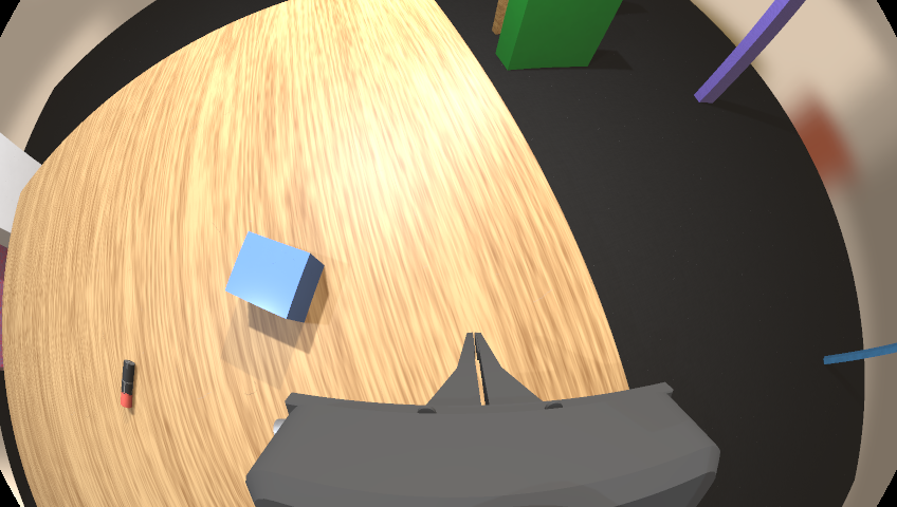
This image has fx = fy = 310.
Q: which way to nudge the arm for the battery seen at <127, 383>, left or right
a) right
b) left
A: b
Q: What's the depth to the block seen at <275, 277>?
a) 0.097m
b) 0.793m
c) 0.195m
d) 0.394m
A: c
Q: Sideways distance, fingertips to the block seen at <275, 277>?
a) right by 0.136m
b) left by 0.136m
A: b
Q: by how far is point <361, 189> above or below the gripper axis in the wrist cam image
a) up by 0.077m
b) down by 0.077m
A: a
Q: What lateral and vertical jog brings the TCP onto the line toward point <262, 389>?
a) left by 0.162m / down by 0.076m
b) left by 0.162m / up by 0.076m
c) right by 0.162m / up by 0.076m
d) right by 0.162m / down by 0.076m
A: a
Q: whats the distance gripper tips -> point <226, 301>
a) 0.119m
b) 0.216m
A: b
